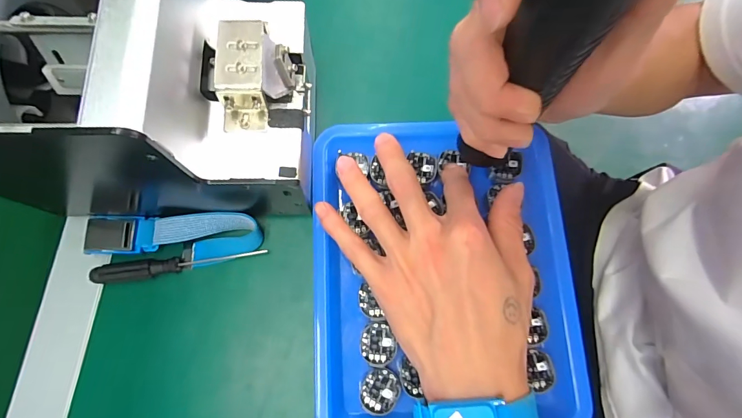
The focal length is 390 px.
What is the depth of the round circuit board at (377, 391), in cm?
25.5
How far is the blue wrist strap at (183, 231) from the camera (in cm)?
27.9
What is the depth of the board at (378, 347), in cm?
25.9
